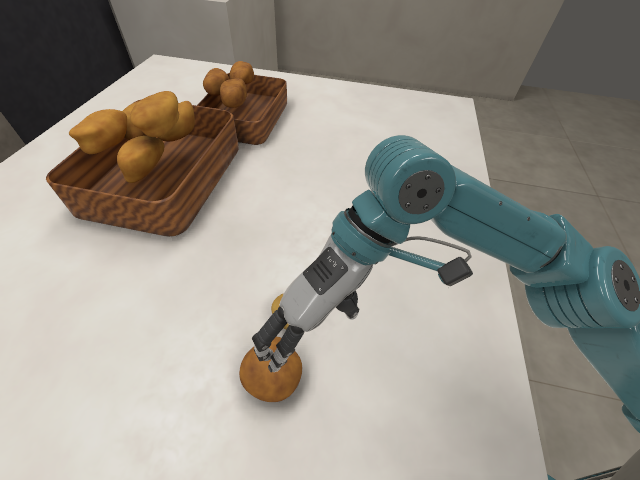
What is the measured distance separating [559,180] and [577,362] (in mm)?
1605

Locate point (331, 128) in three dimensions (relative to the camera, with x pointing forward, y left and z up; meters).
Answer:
(1.372, -0.049, 0.472)

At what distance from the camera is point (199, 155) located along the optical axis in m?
1.194

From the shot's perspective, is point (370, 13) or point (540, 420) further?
point (370, 13)

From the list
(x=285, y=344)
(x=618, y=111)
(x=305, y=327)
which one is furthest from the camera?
(x=618, y=111)

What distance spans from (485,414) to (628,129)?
3.987 meters

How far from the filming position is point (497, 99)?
350.6cm

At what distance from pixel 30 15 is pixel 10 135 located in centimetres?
83.5

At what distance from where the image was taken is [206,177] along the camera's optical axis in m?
1.026

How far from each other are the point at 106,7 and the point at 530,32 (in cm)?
362.6

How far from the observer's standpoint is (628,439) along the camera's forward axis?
1.450 meters

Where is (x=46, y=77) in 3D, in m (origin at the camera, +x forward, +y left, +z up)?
(2.108, 1.781, 1.058)

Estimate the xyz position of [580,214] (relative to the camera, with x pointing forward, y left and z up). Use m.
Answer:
(2.387, -1.921, 0.188)

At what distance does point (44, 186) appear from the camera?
107.1 cm

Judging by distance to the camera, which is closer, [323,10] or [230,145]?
[230,145]

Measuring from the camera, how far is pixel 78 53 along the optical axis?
229.4 cm

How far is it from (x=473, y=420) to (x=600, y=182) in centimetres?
291.1

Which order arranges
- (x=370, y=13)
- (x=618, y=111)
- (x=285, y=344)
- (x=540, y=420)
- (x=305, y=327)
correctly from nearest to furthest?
(x=305, y=327) < (x=285, y=344) < (x=540, y=420) < (x=370, y=13) < (x=618, y=111)

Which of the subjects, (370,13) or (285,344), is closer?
(285,344)

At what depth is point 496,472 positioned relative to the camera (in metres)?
0.619

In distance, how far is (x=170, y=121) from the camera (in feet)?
3.042

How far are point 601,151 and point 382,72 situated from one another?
2223 millimetres

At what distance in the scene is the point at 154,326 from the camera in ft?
2.548
